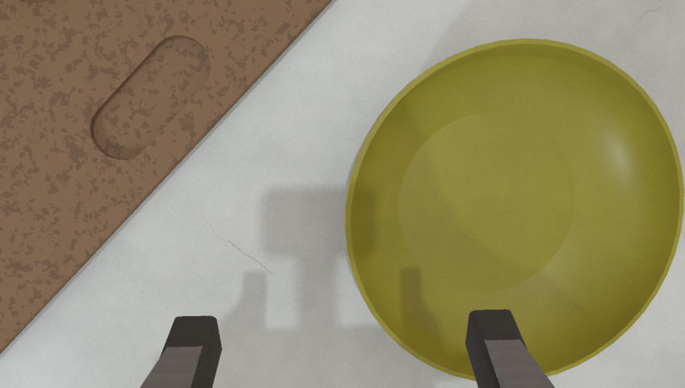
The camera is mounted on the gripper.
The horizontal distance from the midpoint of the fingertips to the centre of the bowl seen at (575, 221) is 6 centimeters.
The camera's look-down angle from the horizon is 79 degrees.
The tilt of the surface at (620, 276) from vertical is 32 degrees.
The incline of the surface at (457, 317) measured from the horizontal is 36 degrees.
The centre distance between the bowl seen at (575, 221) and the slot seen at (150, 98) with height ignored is 13 centimeters.
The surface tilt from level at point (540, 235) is 0 degrees.
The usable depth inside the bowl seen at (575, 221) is 3 centimeters.
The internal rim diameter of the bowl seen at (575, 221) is 11 centimeters.
